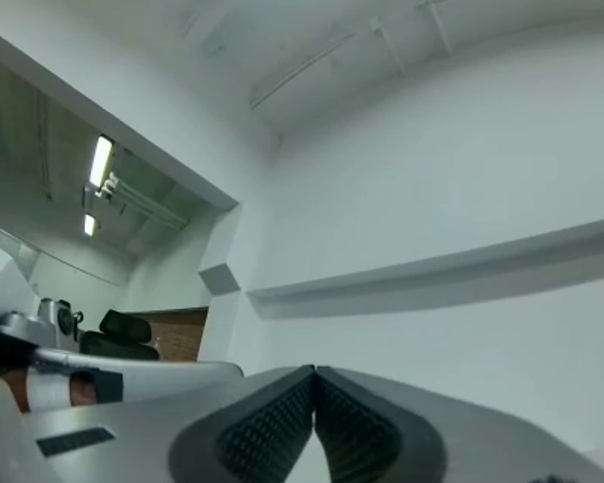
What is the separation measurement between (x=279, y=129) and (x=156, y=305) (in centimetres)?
305.2

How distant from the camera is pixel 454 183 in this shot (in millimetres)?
865

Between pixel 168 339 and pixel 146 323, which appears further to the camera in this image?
pixel 168 339

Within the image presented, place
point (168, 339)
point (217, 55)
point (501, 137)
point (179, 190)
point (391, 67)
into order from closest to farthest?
point (501, 137) → point (391, 67) → point (217, 55) → point (168, 339) → point (179, 190)

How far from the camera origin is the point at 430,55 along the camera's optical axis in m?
1.370

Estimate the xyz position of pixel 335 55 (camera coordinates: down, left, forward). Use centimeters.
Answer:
(-154.5, -25.3, 157.9)

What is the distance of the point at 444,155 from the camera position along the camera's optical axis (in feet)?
3.168

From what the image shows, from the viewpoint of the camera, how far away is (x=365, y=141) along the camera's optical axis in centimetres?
141.0

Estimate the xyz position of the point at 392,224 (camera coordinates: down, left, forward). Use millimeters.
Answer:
(-78, -413, 990)

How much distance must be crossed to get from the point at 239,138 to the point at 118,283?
6.496 m

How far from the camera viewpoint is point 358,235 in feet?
3.600

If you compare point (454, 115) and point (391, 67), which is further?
point (391, 67)

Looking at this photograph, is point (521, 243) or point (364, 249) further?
point (364, 249)

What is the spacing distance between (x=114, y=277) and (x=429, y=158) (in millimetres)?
7834

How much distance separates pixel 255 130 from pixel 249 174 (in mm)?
539

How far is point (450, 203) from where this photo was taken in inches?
33.13

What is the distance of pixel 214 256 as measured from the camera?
162.5 cm

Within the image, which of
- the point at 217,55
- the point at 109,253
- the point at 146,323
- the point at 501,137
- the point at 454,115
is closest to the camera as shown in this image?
the point at 501,137

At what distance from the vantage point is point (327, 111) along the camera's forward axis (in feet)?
6.615

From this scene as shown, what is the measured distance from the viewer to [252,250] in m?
1.620

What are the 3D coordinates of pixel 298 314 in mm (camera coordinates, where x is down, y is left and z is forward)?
(431, 21, 1312)

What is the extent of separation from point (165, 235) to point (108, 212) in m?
1.507

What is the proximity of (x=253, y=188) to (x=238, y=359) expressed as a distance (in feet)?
4.368
